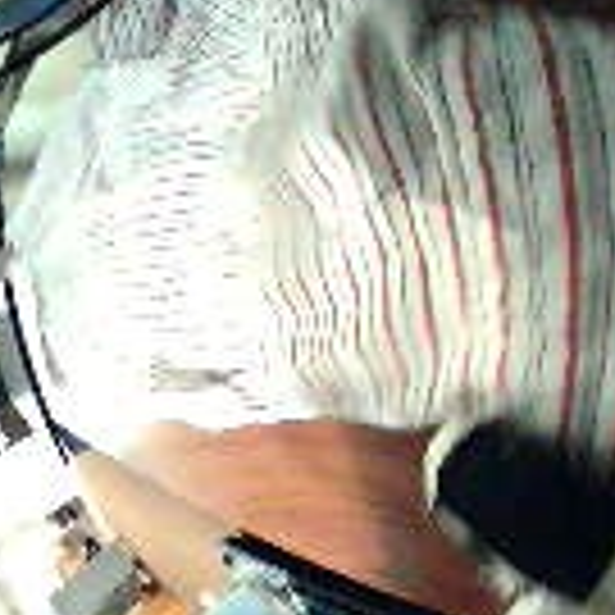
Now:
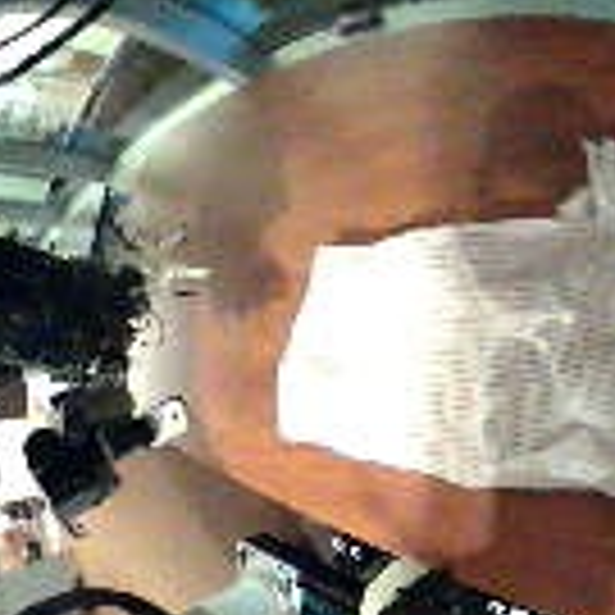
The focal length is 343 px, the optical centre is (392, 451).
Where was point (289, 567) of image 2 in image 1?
[279, 571]
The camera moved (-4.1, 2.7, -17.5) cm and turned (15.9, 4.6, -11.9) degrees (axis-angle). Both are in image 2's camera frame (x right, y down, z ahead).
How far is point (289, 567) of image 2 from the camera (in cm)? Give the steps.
Same point in image 1: (279, 571)
Lens distortion: too large to triangulate
Depth by eye ≈ 48.9 cm
